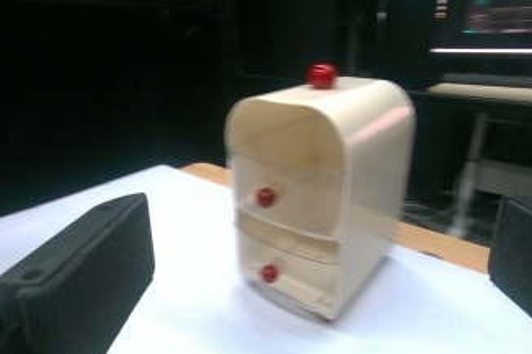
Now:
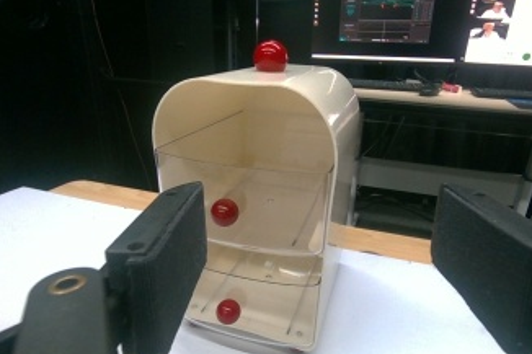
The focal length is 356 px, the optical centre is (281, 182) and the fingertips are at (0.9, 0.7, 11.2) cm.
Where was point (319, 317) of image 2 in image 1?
[340, 292]
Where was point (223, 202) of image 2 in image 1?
[266, 190]
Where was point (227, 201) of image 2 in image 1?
[269, 189]
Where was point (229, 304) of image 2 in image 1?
[272, 268]
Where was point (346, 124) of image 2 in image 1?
[375, 137]
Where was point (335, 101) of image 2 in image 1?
[364, 118]
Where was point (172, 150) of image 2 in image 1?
[240, 150]
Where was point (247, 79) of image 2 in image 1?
[293, 97]
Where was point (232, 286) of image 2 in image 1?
[276, 255]
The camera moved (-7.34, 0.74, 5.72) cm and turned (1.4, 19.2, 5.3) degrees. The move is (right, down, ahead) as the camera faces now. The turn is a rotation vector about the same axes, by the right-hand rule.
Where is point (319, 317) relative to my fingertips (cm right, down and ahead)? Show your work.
Match in image 1: (340, 292)
Lens distortion: small
With the camera's turn undone = (340, 292) rotated by (-1.4, -19.2, -5.3) degrees = (230, 301)
Disparity in x = 230 - 319 = -89 px
Pixels from centre = 230 - 281 = -51 px
Depth = (focal length * move right - pixels from centre * move ahead) / disparity = (356 * (-7.34) - (-51) * 5.72) / (-89) = (-2613.04 - (-291.72)) / (-89) = -2321.32 / (-89) = 26.1 cm
Right of the camera = (x - centre x) * depth / focal length = (319 - 281) * 26.1 / 356 = 2.8 cm
Down from the camera = (y - centre y) * depth / focal length = (317 - 182) * 26.1 / 356 = 9.9 cm
Offset = (right, down, depth) - fingertips = (2.8, 9.9, 26.1) - (0.9, 0.7, 11.2) = (1.9, 9.2, 14.9) cm
Would closing now pinch that exact spot? no
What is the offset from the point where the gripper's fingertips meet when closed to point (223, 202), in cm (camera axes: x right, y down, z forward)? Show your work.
Match in image 1: (266, 190)
Lens distortion: small
With the camera's turn undone = (266, 190) rotated by (-1.4, -19.2, -5.3) degrees = (141, 207)
Disparity in x = 141 - 223 = -82 px
Pixels from centre = 141 - 281 = -140 px
Depth = (focal length * move right - pixels from centre * move ahead) / disparity = (356 * (-7.34) - (-140) * 5.72) / (-82) = (-2613.04 - (-800.8)) / (-82) = -1812.24 / (-82) = 22.1 cm
Right of the camera = (x - centre x) * depth / focal length = (223 - 281) * 22.1 / 356 = -3.6 cm
Down from the camera = (y - centre y) * depth / focal length = (202 - 182) * 22.1 / 356 = 1.2 cm
Offset = (right, down, depth) - fingertips = (-3.6, 1.2, 22.1) - (0.9, 0.7, 11.2) = (-4.5, 0.5, 10.9) cm
Would closing now pinch that exact spot? no
